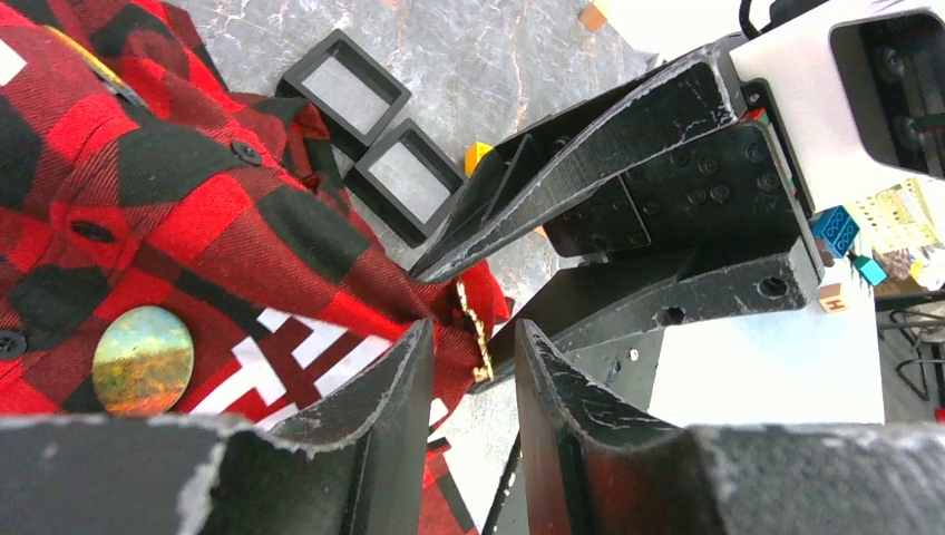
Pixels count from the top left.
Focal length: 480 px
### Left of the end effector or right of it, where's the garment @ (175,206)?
left

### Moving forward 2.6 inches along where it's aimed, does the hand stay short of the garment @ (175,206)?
nope

